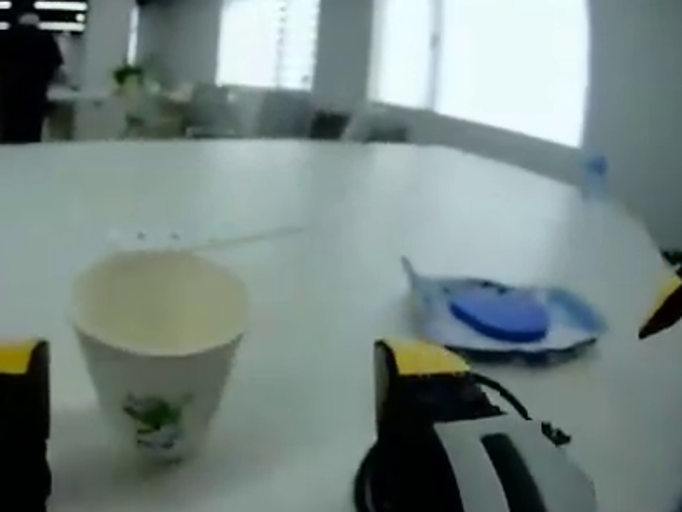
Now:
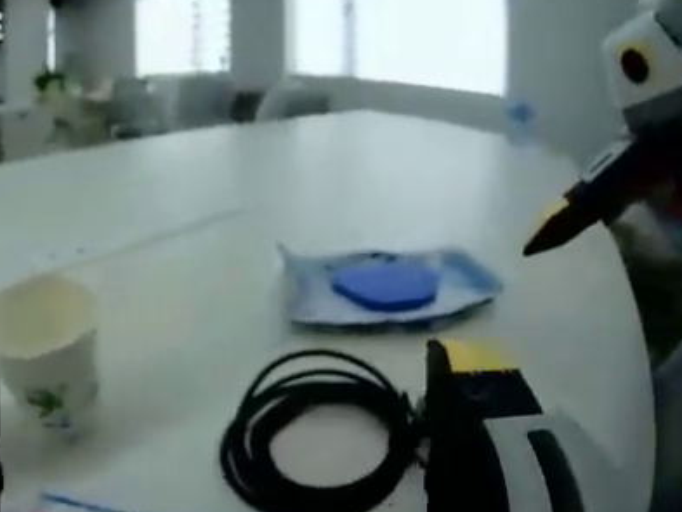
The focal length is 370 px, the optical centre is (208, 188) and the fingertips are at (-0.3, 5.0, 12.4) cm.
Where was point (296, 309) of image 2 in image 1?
[424, 328]
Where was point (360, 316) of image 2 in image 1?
[485, 343]
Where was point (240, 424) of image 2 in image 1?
[386, 452]
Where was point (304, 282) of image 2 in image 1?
[429, 301]
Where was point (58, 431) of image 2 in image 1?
[155, 451]
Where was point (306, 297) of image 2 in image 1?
[431, 317]
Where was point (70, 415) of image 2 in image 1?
[180, 435]
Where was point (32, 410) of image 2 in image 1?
[125, 423]
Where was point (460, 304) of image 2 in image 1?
[570, 341]
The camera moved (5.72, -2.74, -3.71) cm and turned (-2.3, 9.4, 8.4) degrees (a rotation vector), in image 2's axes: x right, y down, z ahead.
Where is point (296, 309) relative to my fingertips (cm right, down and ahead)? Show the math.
Same point in image 1: (424, 328)
Lens distortion: too large to triangulate
Estimated depth: about 27.7 cm
Right of the camera: about 7.0 cm
Down from the camera: about 9.6 cm
From the fingertips = (right, down, depth) - fingertips = (7.0, 9.6, 27.7) - (-0.3, 5.0, 12.4) = (7.3, 4.6, 15.3) cm
Between the fingers? no
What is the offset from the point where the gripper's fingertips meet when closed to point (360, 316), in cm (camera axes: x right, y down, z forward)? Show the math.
Same point in image 1: (485, 343)
Lens distortion: too large to triangulate
Estimated depth: about 26.4 cm
Right of the camera: about 12.1 cm
Down from the camera: about 10.2 cm
From the fingertips = (right, down, depth) - fingertips = (12.1, 10.2, 26.4) - (-0.3, 5.0, 12.4) = (12.4, 5.2, 14.0) cm
Between the fingers? no
